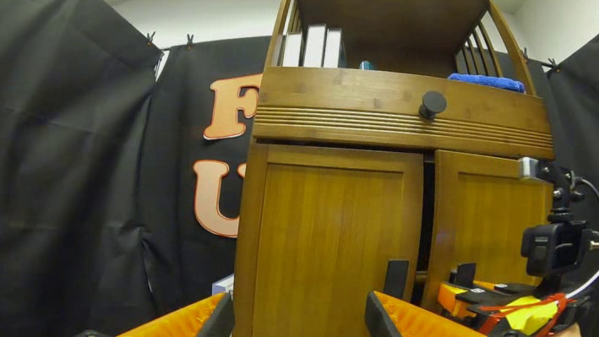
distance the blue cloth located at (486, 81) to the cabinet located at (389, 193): 13.0 inches
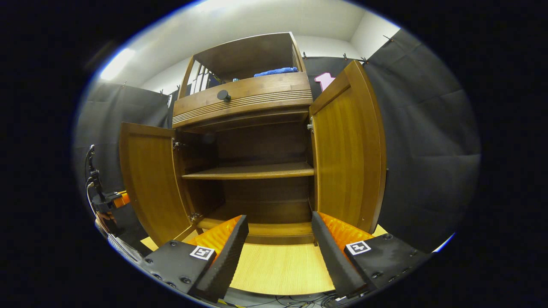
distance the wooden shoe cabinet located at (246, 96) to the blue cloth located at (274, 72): 7.2 inches
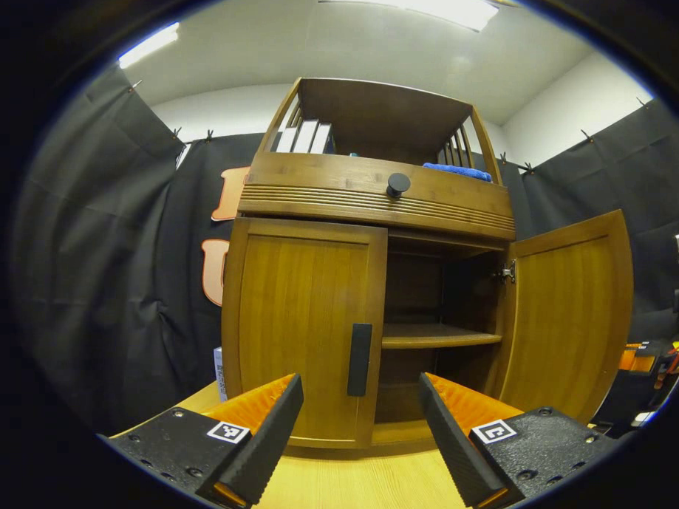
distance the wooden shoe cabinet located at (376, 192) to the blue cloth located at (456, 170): 8.7 inches
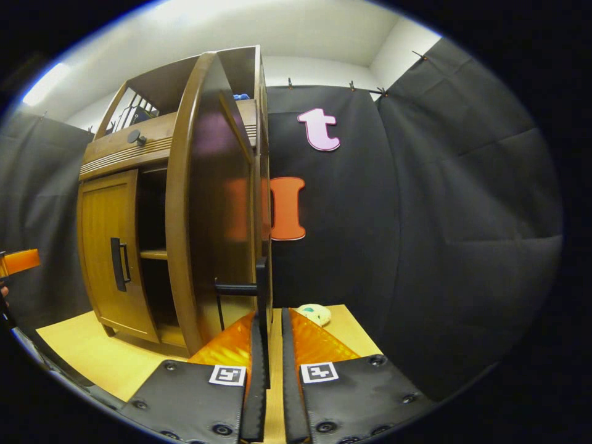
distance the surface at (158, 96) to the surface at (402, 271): 62.7 inches
